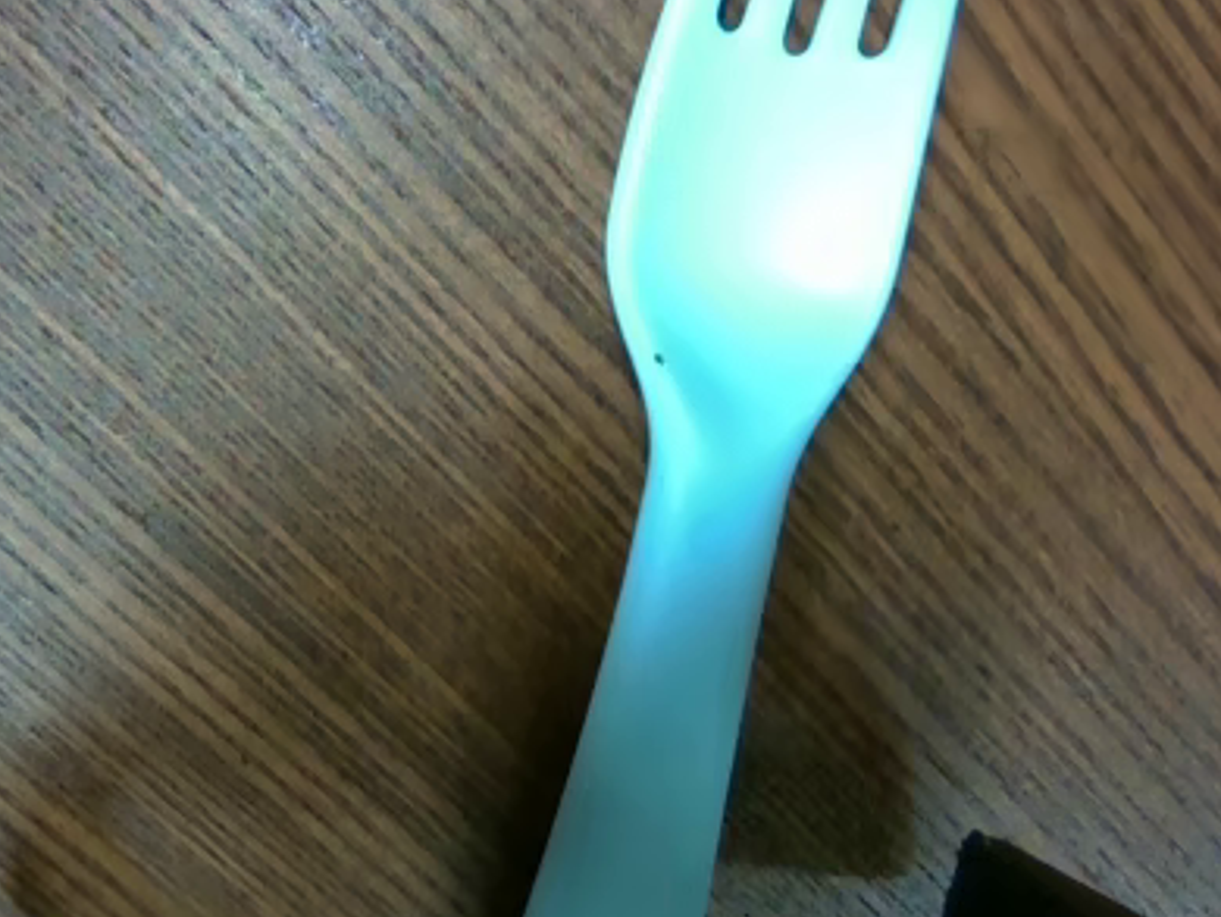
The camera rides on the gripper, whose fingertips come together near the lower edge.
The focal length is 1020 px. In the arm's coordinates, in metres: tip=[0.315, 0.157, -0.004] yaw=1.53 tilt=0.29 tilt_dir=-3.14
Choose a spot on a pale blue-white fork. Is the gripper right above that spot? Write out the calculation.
Pale blue-white fork: pixel (771, 145)
Spot straight below the gripper: (456, 851)
Gap right in the image ≈ 0.026 m
Gap up in the image ≈ 0.068 m
Image right, in the arm's axes = (cos(yaw), sin(yaw)) = (cos(1.53), sin(1.53)) = (0.041, 0.999)
Image up, in the arm's axes = (-sin(yaw), cos(yaw)) = (-0.999, 0.041)
Move = gap right × image right + gap up × image up = 0.026 × (0.041, 0.999) + 0.068 × (-0.999, 0.041) = (-0.067, 0.029) m
Goal = tip + move = (0.315, 0.157) + (-0.067, 0.029) = (0.248, 0.186) m
Distance to move = √((-0.067)² + 0.029²) = 0.073 m
Lined up (within 0.02 m)? 0.073 ≥ 0.02, so no
